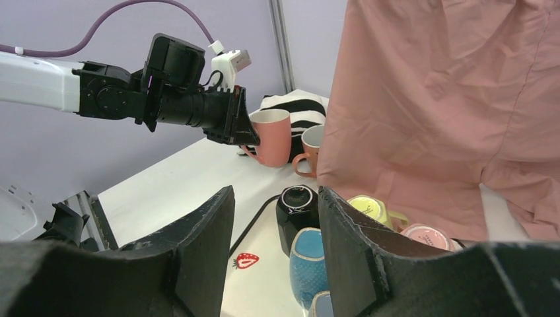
(1) Tell me where the handle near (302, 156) is, measured from the fingertips: x, y, z in centimeters, camera axes x right, y down, z forward.
Solution: 4.8, -2.2, 41.1
